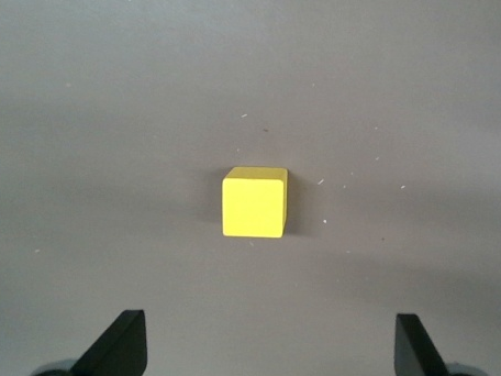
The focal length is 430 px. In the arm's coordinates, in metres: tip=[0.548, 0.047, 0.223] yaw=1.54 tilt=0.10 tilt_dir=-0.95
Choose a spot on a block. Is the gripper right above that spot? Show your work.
Block: pixel (254, 203)
Where the gripper would land: (307, 189)
Gap right in the picture ≈ -0.041 m
Gap up in the picture ≈ 0.000 m
Picture right, in the arm's axes = (cos(yaw), sin(yaw)) = (cos(1.54), sin(1.54)) = (0.031, 1.000)
Picture up, in the arm's axes = (-sin(yaw), cos(yaw)) = (-1.000, 0.031)
Move = gap right × picture right + gap up × picture up = -0.041 × (0.031, 1.000) + 0.000 × (-1.000, 0.031) = (-0.001, -0.041) m
New position = tip + move = (0.548, 0.047) + (-0.001, -0.041) = (0.547, 0.006) m
Length of the move = √((-0.001)² + (-0.041)²) = 0.041 m
Lined up (within 0.02 m)? 0.041 ≥ 0.02, so no
